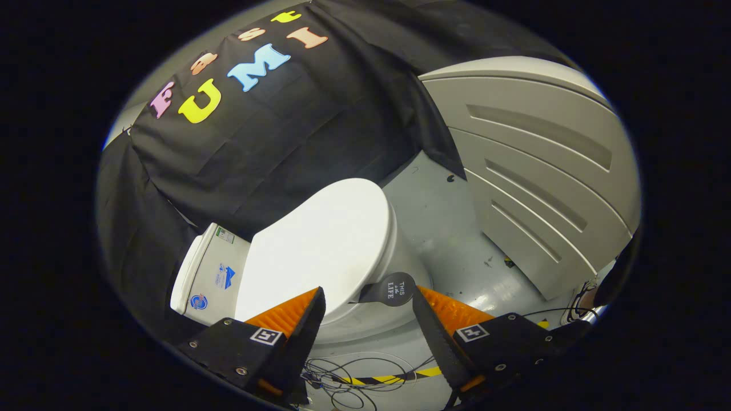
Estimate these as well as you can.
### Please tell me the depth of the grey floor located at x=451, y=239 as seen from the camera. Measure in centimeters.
Maybe 59.7 cm.

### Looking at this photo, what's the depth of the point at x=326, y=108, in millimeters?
Estimated at 863 mm.

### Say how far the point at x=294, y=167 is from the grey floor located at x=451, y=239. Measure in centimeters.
roughly 90.9 cm

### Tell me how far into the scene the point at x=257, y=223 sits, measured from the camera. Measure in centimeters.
I'd say 105.4 cm.

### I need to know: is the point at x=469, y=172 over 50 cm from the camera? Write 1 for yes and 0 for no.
0

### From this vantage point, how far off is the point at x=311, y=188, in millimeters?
It's 1080 mm away.

